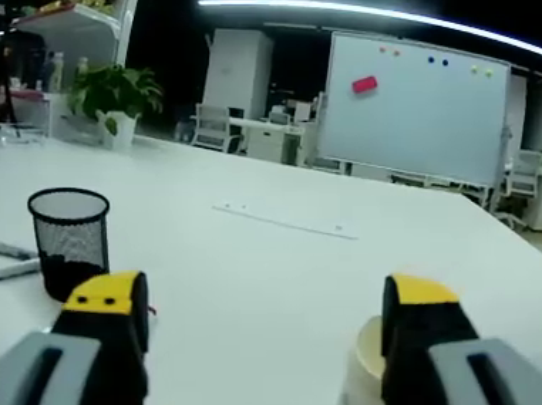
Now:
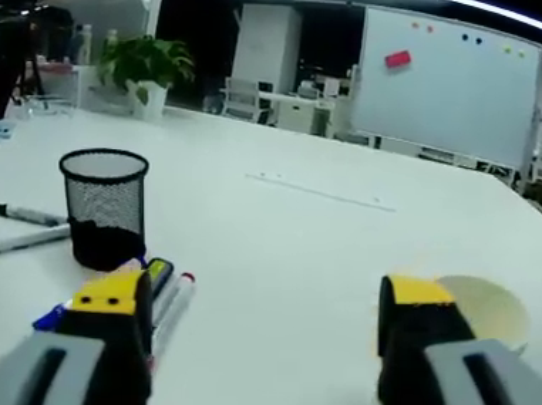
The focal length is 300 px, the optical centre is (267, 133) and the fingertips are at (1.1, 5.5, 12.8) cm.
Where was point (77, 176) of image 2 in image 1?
[44, 217]
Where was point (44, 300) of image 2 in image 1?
[21, 329]
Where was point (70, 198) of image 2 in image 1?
[39, 235]
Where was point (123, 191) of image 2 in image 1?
[86, 230]
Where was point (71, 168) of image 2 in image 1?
[39, 208]
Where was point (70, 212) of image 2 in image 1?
[40, 247]
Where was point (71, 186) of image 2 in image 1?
[39, 225]
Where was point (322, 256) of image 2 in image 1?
[284, 288]
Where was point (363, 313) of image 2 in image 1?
[327, 342]
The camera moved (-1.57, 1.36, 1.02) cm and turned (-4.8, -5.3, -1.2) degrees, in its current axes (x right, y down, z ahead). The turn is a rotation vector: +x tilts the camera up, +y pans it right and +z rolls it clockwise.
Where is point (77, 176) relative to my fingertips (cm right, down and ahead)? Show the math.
Same point in image 1: (44, 217)
Lens distortion: too large to triangulate
Depth by eye ≈ 20.6 cm
Right of the camera ≈ -15.4 cm
Down from the camera ≈ 3.5 cm
Offset = (right, down, depth) - fingertips = (-15.4, 3.5, 20.6) - (1.1, 5.5, 12.8) = (-16.5, -2.0, 7.8) cm
Between the fingers? no
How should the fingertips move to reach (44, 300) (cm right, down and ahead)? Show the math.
Same point in image 1: (21, 329)
Lens distortion: too large to triangulate
Depth by eye ≈ 16.5 cm
Right of the camera ≈ -18.2 cm
Down from the camera ≈ 13.7 cm
Offset = (right, down, depth) - fingertips = (-18.2, 13.7, 16.5) - (1.1, 5.5, 12.8) = (-19.3, 8.2, 3.7) cm
Between the fingers? no
